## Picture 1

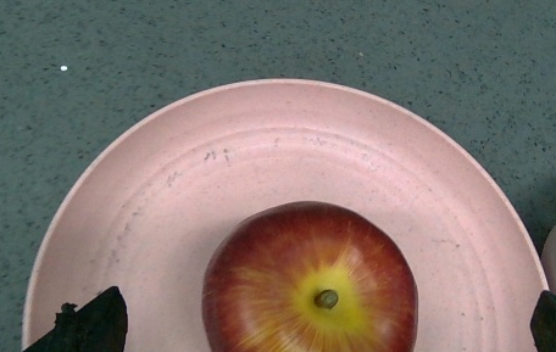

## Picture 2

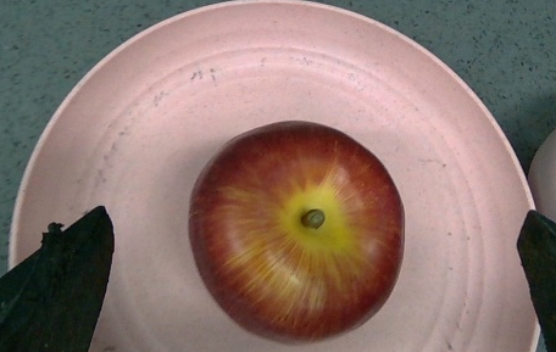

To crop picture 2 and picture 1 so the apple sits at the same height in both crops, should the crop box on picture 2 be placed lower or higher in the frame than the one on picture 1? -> higher
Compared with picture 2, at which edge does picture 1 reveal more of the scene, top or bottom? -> top
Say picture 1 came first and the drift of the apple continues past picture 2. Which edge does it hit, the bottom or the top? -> the top
